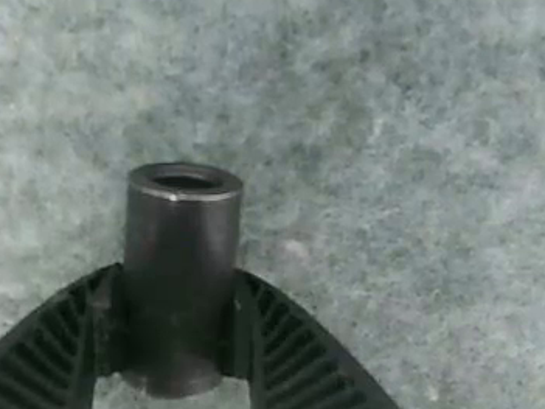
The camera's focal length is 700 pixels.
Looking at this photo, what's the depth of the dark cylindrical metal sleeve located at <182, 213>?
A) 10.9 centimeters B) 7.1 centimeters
A)
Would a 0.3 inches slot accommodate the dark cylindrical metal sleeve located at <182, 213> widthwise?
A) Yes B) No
B)
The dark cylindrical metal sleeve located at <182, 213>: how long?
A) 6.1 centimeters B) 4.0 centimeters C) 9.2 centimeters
B)
